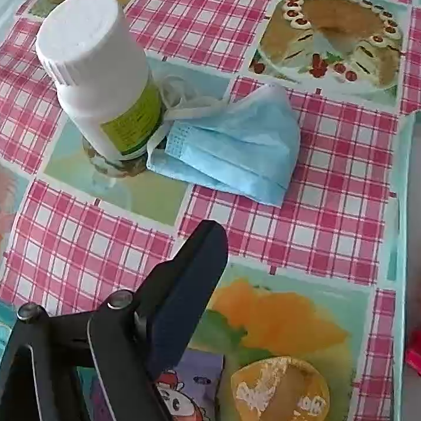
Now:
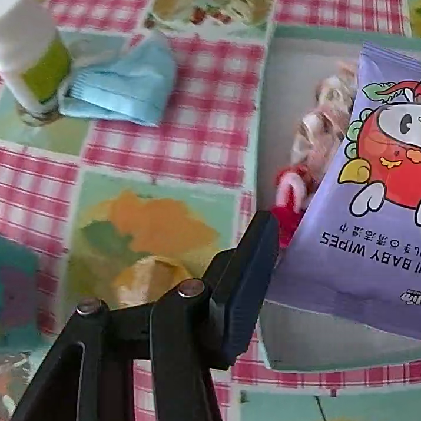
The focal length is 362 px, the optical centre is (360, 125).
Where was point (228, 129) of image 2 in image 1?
[360, 216]
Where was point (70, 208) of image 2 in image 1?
hidden
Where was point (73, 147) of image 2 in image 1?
[165, 214]
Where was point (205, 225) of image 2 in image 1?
[335, 326]
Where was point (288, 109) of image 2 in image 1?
out of view
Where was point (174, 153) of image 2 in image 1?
[297, 239]
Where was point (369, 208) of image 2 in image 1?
out of view
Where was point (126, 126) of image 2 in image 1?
[236, 199]
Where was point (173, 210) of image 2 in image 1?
[297, 306]
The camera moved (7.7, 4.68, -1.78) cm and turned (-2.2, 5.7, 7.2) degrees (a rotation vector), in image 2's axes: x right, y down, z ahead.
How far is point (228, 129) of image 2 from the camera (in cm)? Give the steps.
Same point in image 1: (360, 216)
Lens distortion: too large to triangulate
Estimated depth: about 24.2 cm
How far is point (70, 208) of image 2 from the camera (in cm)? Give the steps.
Same point in image 1: hidden, so can't triangulate
Estimated depth: about 18.0 cm
